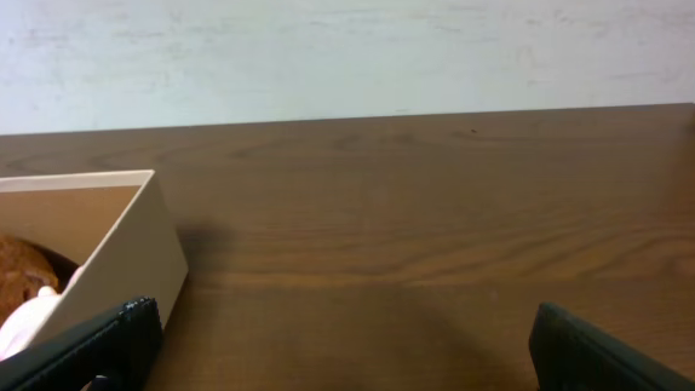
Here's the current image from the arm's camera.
How far is it, along the gripper's heading, from the fingertips to the brown plush located at (x=0, y=262), in centimetres? Roughly is fine. Approx. 15 centimeters
How much do the fingers need to go left or right to get in line with the brown plush located at (x=0, y=262), in centimetres? Roughly is fine. 23 centimeters left
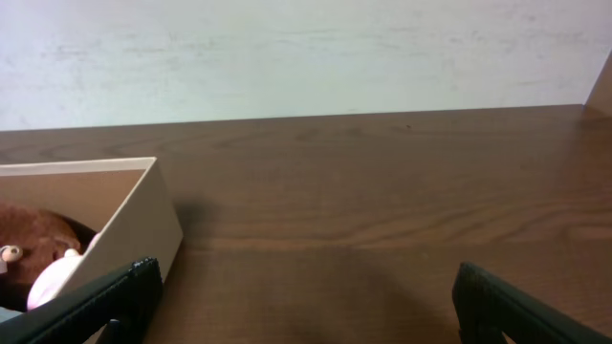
How far is it, along the gripper's heading, from the fingertips to the brown plush toy located at (x=36, y=233), in centimetres? Roughly is fine. Approx. 14 centimeters
How much do the fingers need to go left or right to get in line with the brown plush toy located at (x=36, y=233), in centimetres? Roughly is fine. 23 centimeters left
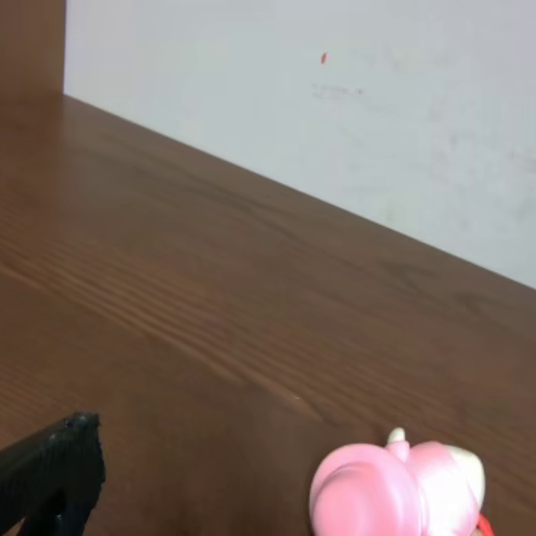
How far is it, along the gripper's heading, from the fingertips to the pink toy located at (x=398, y=490), in centimetres? Roughly is fine. Approx. 8 centimeters
How much do the fingers need to go left or right to get in line with the pink toy located at (x=398, y=490), in centimetres? Roughly is fine. 3 centimeters right
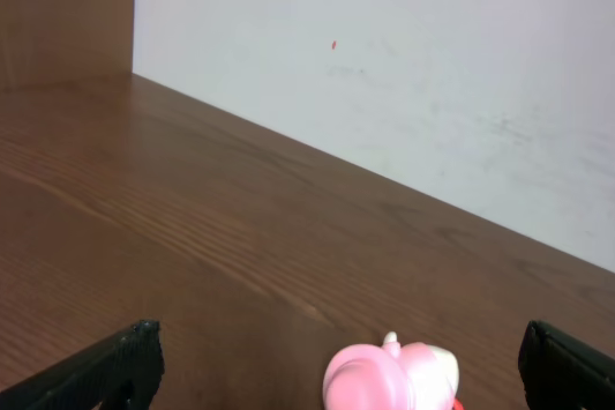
How far is it, along the gripper's heading, from the fingertips to the pink toy located at (x=391, y=380), in centimetres? Roughly is fine. Approx. 8 centimeters
How much do the fingers need to go left or right to get in line with the pink toy located at (x=391, y=380), in centimetres? Roughly is fine. 3 centimeters right
